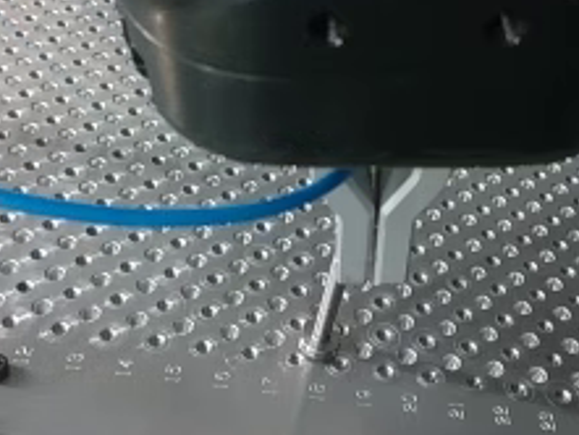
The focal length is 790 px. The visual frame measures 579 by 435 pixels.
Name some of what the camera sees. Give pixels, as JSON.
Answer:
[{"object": "blue cable", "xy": [9, 195]}]

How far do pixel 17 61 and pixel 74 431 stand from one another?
257 millimetres

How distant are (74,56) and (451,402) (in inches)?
12.06

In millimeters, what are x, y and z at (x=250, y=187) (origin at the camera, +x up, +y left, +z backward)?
(16, 21, -428)

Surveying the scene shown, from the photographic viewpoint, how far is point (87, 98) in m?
0.46

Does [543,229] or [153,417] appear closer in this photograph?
[153,417]

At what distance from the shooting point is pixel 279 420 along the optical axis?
320mm

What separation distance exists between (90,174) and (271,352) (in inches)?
5.55

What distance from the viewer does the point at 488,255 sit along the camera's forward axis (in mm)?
413

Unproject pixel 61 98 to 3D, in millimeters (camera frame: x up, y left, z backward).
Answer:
(68, 130, -457)

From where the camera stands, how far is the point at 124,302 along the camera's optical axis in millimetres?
352

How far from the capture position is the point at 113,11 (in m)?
0.54

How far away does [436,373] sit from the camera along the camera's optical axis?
1.146ft

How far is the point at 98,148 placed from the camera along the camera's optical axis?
0.43 meters

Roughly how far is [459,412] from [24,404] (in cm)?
17.5

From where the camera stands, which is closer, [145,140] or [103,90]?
[145,140]

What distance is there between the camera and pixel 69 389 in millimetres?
316

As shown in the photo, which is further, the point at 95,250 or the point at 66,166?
the point at 66,166
